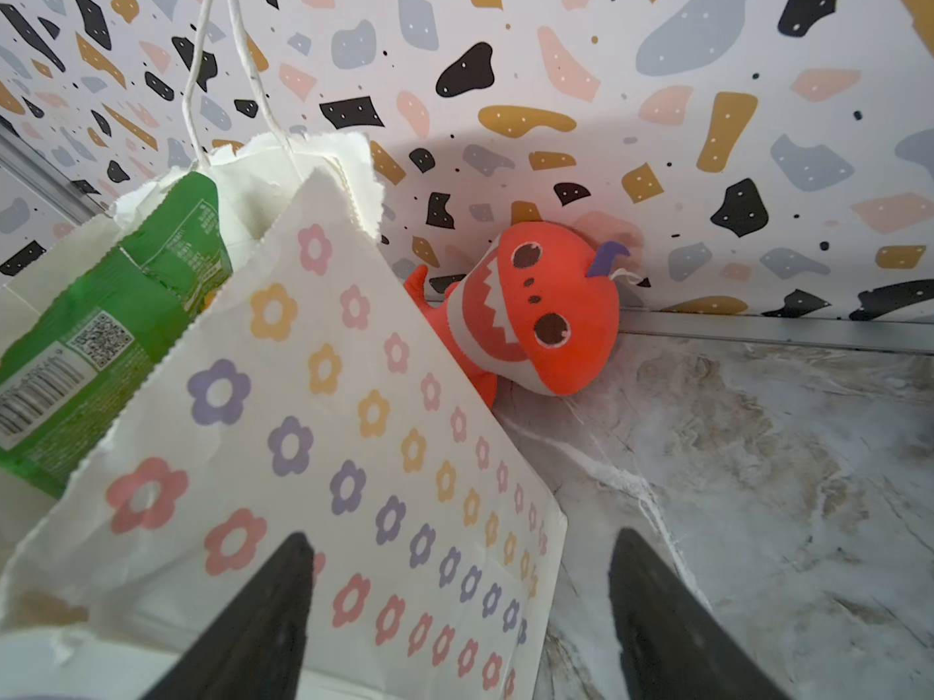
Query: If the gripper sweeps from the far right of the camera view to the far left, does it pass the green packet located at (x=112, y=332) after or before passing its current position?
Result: After.
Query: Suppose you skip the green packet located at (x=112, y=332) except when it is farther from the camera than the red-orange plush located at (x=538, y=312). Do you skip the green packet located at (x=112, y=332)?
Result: Yes.
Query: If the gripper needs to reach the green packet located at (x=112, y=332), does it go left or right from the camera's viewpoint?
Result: Left.
